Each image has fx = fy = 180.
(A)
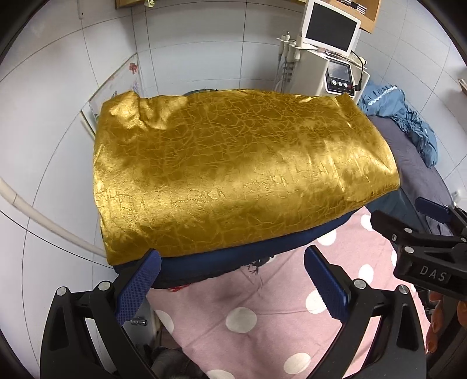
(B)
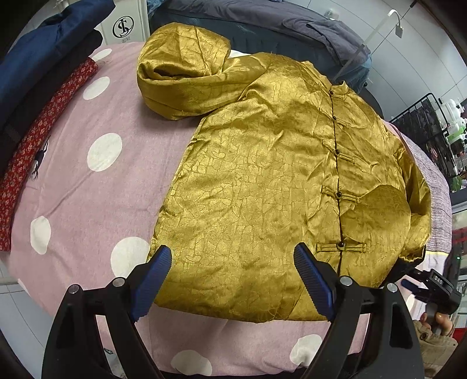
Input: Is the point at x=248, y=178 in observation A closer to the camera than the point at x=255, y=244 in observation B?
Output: Yes
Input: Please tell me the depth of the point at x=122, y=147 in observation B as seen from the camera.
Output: 0.197 m
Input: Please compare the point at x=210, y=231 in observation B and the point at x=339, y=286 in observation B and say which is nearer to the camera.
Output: The point at x=339, y=286 in observation B
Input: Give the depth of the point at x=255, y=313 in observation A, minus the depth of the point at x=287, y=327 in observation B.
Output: 0.101 m
